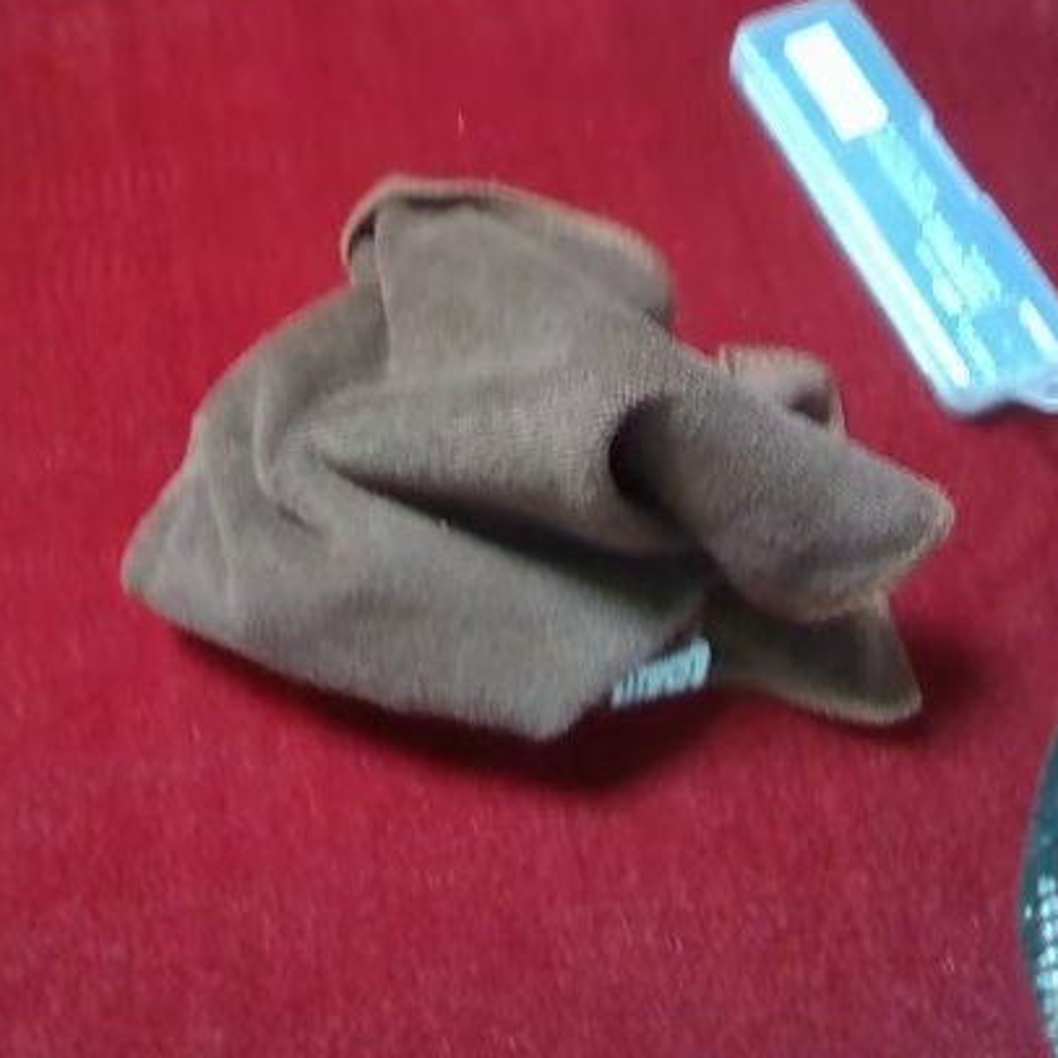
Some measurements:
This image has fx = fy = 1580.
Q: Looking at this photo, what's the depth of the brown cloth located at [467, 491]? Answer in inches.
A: 12.5in
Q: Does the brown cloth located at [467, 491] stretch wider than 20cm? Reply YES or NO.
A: NO
